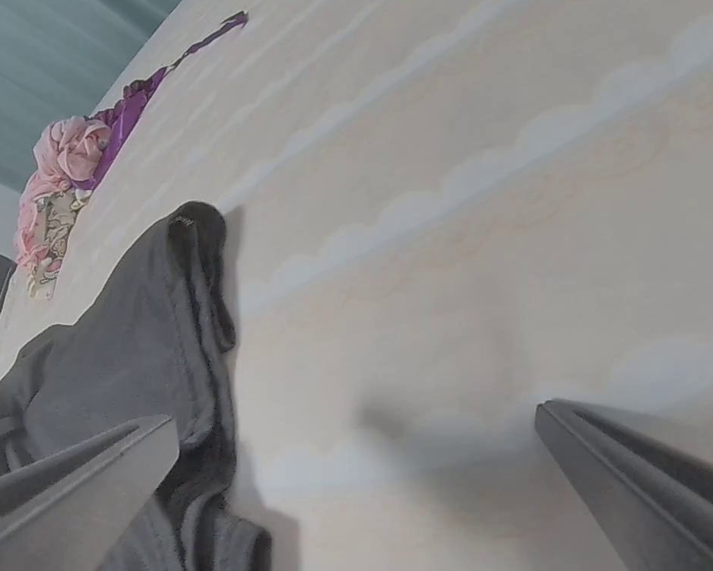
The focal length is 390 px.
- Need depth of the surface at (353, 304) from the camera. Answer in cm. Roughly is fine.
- 14 cm
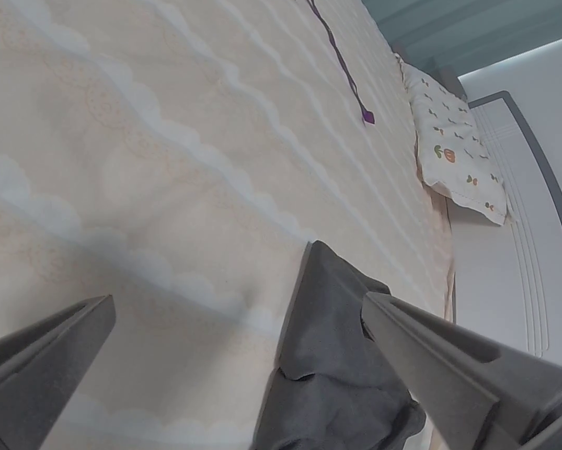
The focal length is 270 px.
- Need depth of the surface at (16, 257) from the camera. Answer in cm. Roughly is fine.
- 8 cm
